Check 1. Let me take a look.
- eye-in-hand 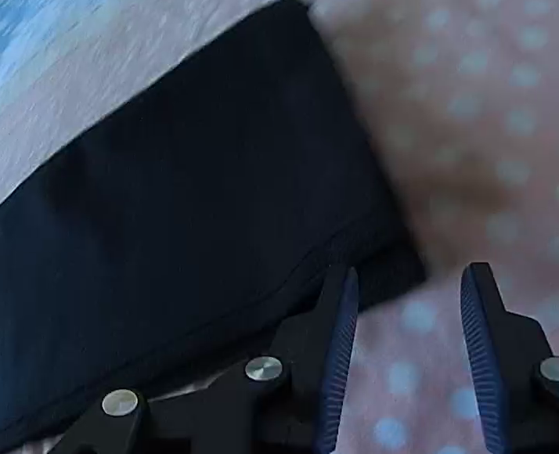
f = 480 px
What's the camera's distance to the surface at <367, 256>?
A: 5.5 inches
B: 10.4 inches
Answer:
A
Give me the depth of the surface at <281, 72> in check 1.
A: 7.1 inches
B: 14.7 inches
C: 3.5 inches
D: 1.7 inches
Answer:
A
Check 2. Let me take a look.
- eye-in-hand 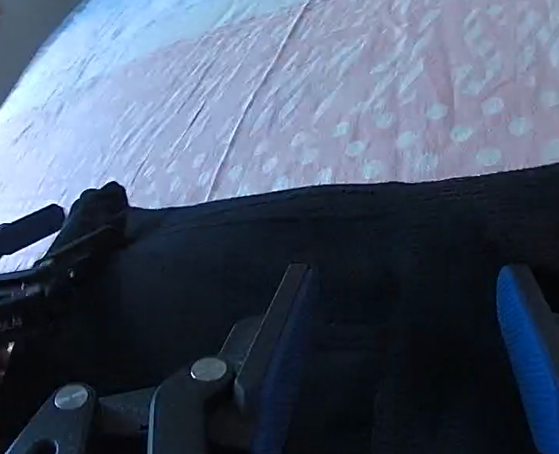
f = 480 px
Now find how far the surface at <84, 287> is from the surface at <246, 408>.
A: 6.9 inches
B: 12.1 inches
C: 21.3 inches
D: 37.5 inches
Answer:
A
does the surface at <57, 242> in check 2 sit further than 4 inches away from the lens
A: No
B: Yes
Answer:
B
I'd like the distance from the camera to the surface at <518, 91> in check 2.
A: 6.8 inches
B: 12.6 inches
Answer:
A
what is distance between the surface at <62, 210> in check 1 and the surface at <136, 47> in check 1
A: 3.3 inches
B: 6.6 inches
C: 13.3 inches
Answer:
B
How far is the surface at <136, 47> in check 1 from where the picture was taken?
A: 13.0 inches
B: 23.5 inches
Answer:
A
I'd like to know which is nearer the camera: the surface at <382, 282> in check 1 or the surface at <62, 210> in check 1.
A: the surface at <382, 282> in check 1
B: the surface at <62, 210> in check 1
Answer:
A
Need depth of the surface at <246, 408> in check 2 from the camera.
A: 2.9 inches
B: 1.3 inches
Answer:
A
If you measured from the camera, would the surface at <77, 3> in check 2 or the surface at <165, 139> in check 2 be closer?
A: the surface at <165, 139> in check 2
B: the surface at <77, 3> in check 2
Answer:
A
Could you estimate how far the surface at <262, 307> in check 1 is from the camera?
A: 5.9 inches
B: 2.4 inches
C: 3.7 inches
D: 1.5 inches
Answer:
A
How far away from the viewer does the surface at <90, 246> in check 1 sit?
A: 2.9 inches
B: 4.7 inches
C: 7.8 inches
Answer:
C
